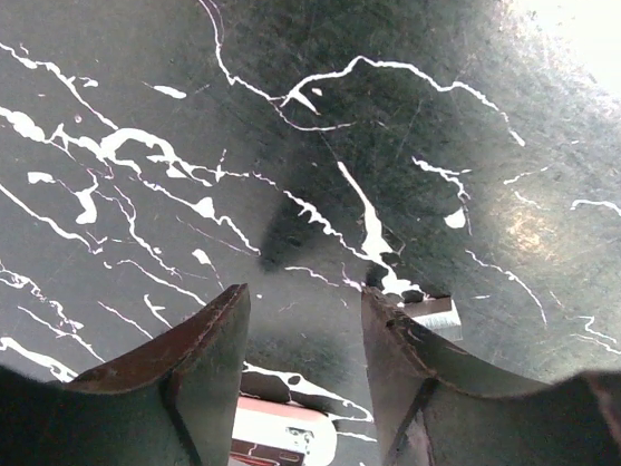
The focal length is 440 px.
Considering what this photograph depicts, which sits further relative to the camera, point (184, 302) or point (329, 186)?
point (184, 302)

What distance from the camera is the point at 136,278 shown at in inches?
6.91

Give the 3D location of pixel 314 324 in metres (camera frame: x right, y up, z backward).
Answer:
(0.002, -0.035, -0.165)

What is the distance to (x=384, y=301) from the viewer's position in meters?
0.124

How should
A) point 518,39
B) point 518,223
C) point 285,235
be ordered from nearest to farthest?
point 518,39
point 518,223
point 285,235

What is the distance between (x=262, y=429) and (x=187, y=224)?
9.1 centimetres

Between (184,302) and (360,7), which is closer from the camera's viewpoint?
(360,7)

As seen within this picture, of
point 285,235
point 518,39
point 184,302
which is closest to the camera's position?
point 518,39

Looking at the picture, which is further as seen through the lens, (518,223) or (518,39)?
(518,223)

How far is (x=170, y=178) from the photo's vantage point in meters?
0.149

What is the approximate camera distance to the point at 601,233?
0.123m

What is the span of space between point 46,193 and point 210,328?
10.9 cm

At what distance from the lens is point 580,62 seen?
0.105 m

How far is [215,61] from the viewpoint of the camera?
0.126 meters

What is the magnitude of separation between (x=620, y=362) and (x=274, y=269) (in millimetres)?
120

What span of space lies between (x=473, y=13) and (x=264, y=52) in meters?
0.055

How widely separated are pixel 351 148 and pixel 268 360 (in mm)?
98

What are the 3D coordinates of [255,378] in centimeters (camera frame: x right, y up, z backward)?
(-2.4, -6.3, -18.8)

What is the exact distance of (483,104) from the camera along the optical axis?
11.4 centimetres

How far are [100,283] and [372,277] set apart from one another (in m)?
0.115

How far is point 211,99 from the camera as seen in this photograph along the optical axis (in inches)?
5.18

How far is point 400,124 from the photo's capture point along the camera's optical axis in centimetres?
12.2

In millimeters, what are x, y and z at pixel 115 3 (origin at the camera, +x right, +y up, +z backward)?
(-56, 66, -124)
